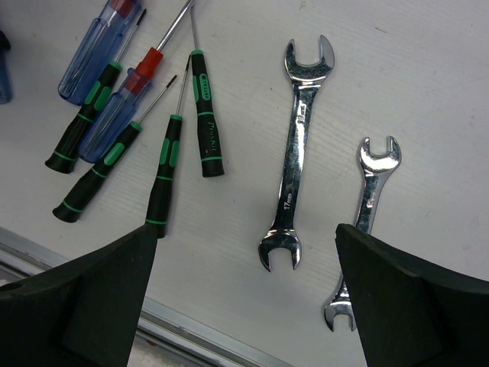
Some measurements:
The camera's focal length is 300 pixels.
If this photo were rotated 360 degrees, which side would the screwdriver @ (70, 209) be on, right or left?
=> Left.
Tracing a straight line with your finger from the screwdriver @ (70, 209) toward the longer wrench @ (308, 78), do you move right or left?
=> Right.
